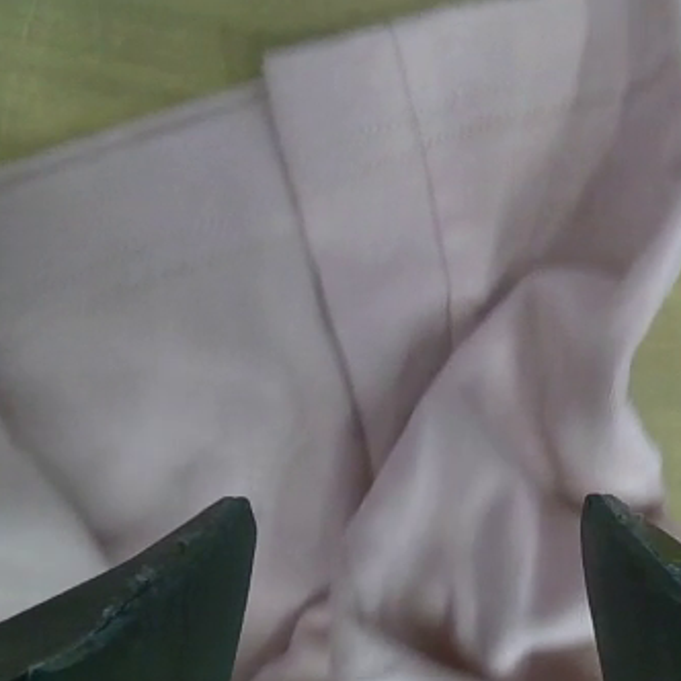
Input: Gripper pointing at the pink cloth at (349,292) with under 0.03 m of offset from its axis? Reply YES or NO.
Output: YES.
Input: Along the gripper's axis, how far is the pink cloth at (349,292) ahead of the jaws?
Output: 2.1 in.
